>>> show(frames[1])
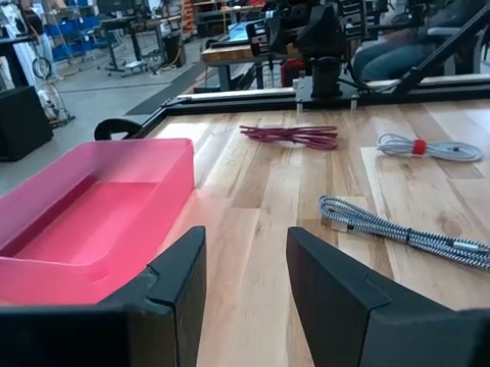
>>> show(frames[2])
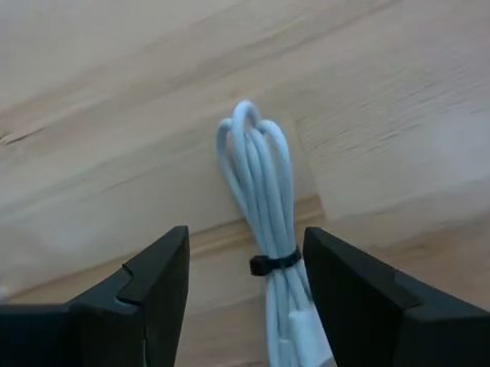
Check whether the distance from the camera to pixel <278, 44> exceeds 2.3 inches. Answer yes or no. Yes.
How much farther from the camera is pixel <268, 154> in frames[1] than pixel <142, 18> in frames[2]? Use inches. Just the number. 16.3
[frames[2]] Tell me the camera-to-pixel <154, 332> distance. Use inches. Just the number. 2.6
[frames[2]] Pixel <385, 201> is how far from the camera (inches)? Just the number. 4.5
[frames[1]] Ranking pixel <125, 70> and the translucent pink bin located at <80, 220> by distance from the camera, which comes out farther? pixel <125, 70>
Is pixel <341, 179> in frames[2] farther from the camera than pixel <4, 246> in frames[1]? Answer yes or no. No.
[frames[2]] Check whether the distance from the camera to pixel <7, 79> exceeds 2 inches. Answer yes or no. Yes.
